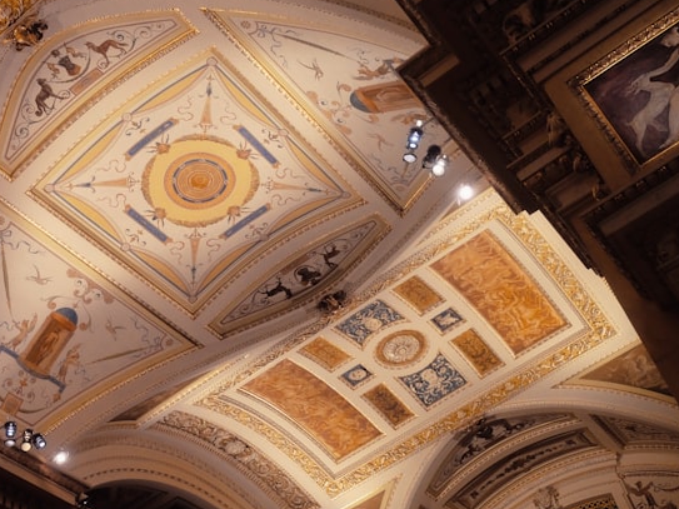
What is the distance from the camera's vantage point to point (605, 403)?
40.6 ft

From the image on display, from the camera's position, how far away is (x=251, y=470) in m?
13.1

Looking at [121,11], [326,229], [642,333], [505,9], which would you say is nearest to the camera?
[642,333]

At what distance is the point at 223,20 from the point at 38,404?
14.0 feet

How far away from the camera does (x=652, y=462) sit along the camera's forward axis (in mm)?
12865

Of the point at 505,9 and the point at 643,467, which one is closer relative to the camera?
the point at 505,9

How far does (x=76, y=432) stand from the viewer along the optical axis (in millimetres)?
9886

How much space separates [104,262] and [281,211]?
1.86 meters

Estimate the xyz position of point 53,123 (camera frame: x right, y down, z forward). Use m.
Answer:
(-2.65, -1.21, 8.85)

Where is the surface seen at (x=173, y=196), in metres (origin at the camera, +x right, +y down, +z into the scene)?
(-1.65, -0.57, 9.54)

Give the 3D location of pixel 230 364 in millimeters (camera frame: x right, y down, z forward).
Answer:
(-1287, 1299, 11406)

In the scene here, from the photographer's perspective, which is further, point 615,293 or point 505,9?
point 505,9

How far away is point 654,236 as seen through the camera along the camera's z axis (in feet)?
12.6

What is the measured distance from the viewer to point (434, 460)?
43.6 feet

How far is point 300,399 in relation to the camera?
1253 cm

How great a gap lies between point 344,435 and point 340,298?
321 cm

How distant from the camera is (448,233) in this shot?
10.6m

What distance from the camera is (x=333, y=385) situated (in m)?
12.4

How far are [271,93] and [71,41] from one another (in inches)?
72.0

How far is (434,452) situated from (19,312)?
20.3ft

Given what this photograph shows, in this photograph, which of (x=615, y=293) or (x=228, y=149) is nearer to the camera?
(x=615, y=293)

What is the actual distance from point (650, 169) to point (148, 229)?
261 inches

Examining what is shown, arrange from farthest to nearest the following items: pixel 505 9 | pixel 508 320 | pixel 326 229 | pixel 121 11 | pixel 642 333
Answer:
pixel 508 320 > pixel 326 229 > pixel 121 11 > pixel 505 9 > pixel 642 333
